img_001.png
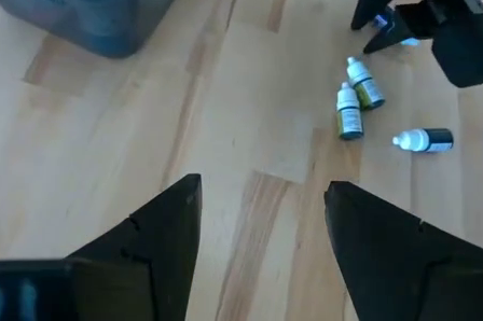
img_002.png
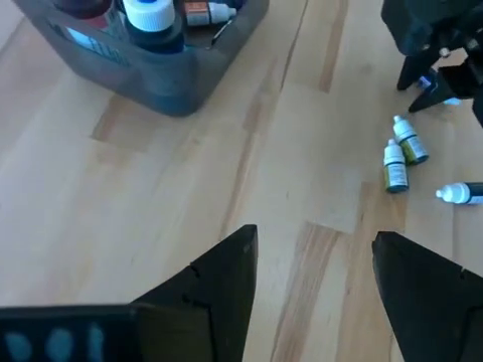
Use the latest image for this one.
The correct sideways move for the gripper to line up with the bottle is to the right.
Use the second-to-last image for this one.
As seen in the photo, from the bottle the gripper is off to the left.
